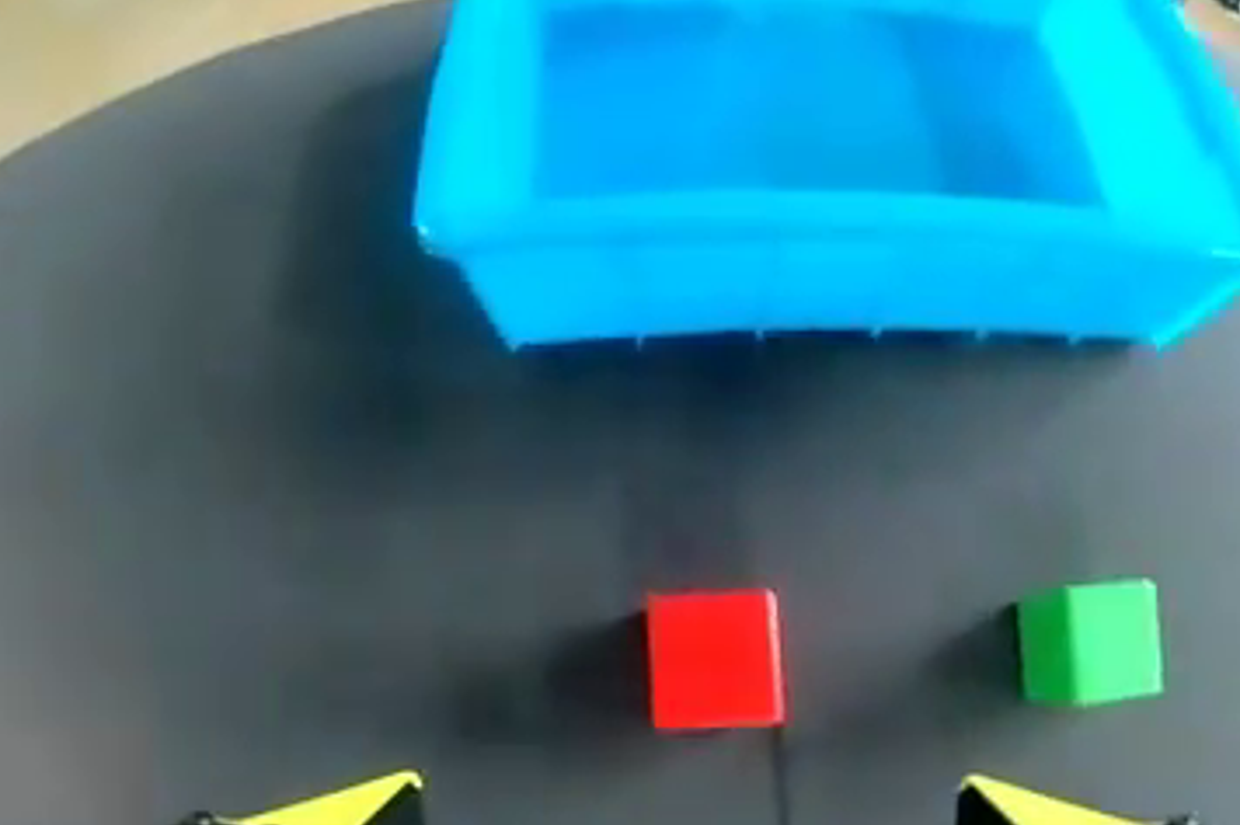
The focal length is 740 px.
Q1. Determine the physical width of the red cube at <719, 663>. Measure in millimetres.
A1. It's about 31 millimetres across.

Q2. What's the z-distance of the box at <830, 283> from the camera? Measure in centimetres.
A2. The depth is 17.6 centimetres.

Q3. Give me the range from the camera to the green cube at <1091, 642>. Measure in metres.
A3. Approximately 0.162 metres.

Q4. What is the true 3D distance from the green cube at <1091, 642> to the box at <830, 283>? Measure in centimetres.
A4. About 11.2 centimetres apart.

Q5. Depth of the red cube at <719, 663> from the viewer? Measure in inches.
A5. Around 6.5 inches.

